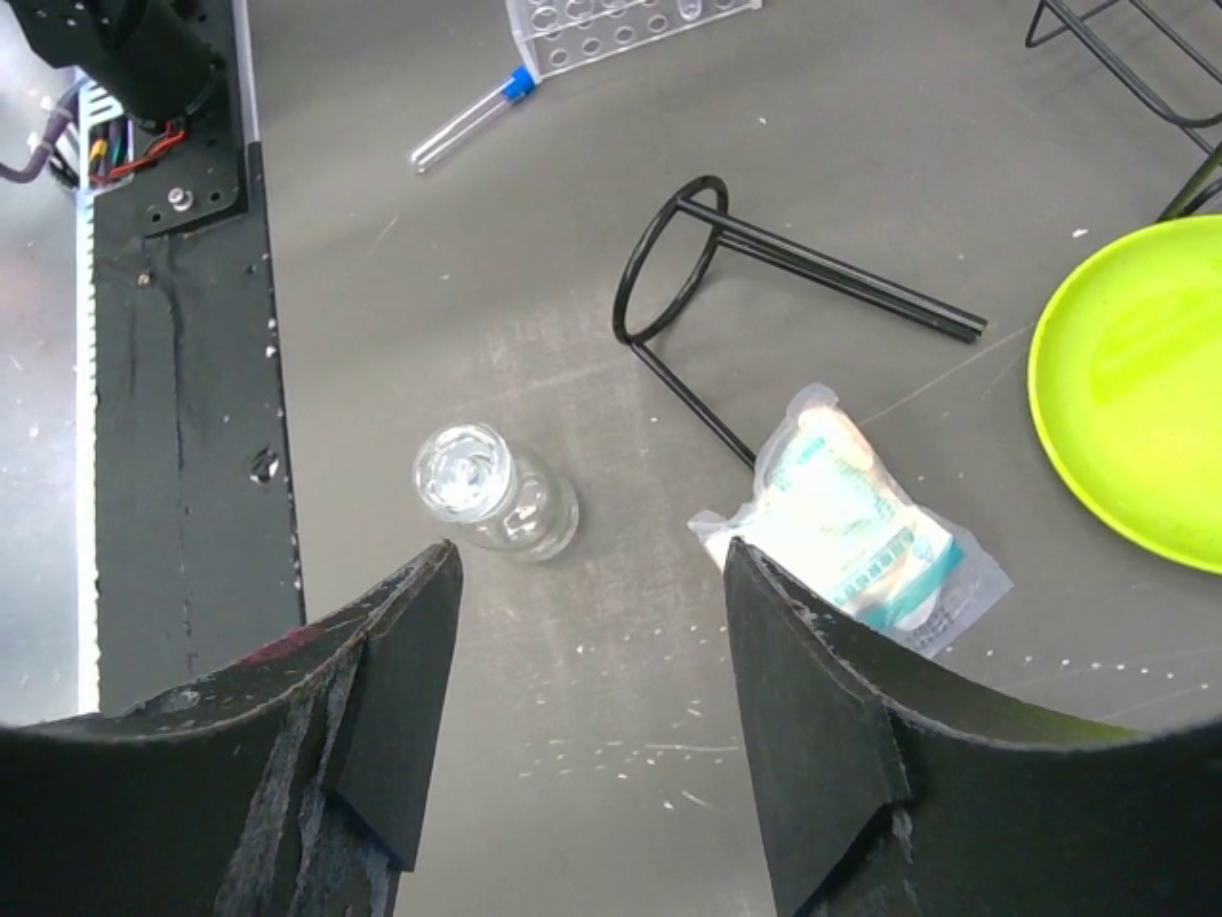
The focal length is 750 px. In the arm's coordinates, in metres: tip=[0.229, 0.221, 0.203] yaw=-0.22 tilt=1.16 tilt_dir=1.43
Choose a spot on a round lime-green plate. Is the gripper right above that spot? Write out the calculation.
Round lime-green plate: pixel (1127, 348)
Going straight down, the gripper lands at: (677, 629)
Gap right in the picture ~ 0.196 m
Gap up in the picture ~ 0.113 m
Picture right, in the arm's axes = (cos(yaw), sin(yaw)) = (cos(-0.22), sin(-0.22)) = (0.976, -0.218)
Picture up, in the arm's axes = (-sin(yaw), cos(yaw)) = (0.218, 0.976)
Move = gap right * picture right + gap up * picture up = 0.196 * (0.976, -0.218) + 0.113 * (0.218, 0.976) = (0.216, 0.068) m
New position = tip + move = (0.229, 0.221) + (0.216, 0.068) = (0.445, 0.289) m
Distance to move = sqrt(0.216**2 + 0.068**2) = 0.226 m
Lined up (within 0.02 m)? 0.226 >= 0.02, so no
